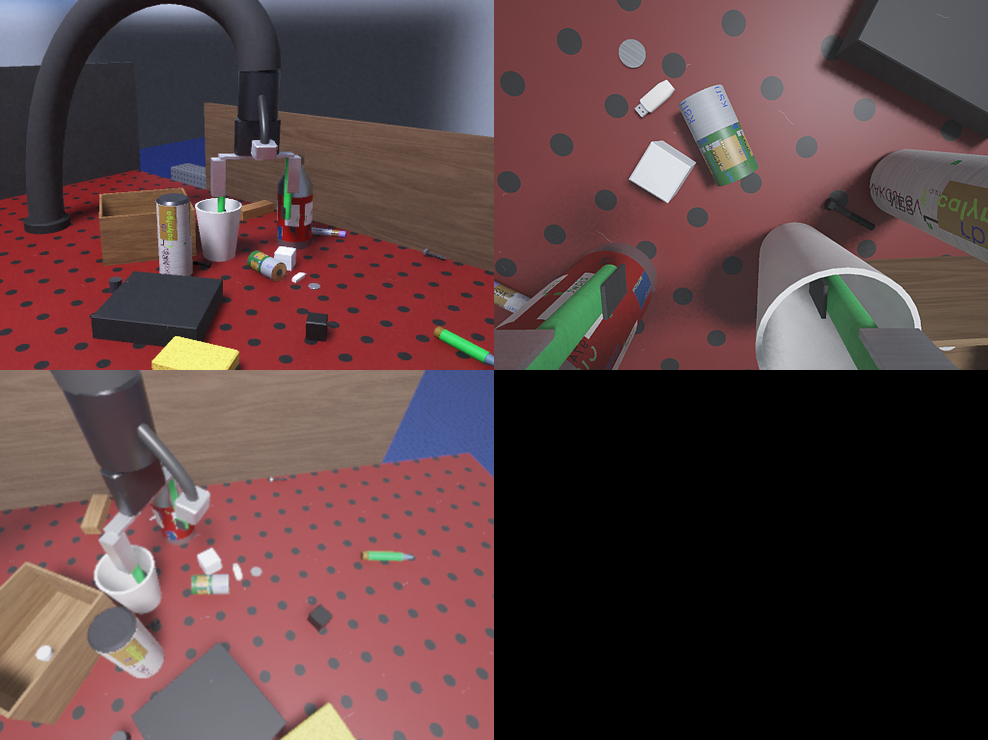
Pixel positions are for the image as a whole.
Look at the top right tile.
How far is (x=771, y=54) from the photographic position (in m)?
0.183

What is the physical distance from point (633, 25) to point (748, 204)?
0.153 meters

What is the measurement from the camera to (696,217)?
0.674 feet

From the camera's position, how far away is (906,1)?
0.150m

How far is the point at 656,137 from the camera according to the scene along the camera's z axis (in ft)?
0.629

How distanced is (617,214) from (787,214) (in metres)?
0.137

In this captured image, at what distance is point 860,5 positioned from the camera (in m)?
0.179

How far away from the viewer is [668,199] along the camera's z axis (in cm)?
17.2

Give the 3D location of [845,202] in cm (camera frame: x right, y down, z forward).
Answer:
(8.5, 1.4, 20.7)

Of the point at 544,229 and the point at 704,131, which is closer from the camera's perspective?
the point at 704,131

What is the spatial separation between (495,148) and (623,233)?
0.112 meters

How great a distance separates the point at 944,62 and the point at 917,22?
0.030 m

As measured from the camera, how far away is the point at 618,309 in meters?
0.152

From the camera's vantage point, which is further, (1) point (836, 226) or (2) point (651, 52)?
(1) point (836, 226)

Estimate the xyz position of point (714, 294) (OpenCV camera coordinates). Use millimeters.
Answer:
(-23, 95, 220)

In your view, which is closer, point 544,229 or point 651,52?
point 651,52

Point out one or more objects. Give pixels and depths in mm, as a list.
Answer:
- coin (631, 53): 178 mm
- bolt (847, 213): 201 mm
- plug (655, 98): 179 mm
- battery (718, 135): 161 mm
- cup (798, 314): 186 mm
- bin (947, 302): 162 mm

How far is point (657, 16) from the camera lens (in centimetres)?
17.6
